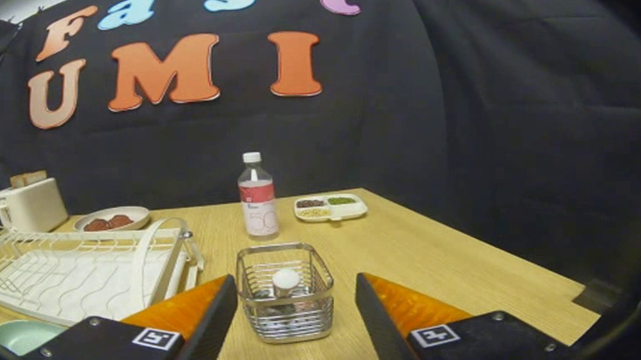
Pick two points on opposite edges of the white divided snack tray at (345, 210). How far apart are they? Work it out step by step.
Real size ~ 16.1 cm
Opposite edges: (293, 209), (366, 205)
Size in pixels = sqrt((366 - 293)**2 + (209 - 205)**2) = 73 px
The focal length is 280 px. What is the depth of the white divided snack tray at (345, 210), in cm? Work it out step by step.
Depth = focal length * real size / size in pixels = 280 * 16.1 / 73 = 61.8 cm
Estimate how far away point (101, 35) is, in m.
0.594
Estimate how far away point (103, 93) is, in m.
0.643
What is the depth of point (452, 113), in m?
0.787
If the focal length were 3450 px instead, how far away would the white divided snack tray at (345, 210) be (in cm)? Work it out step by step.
Depth = focal length * real size / size in pixels = 3450 * 16.1 / 73 = 760.9 cm
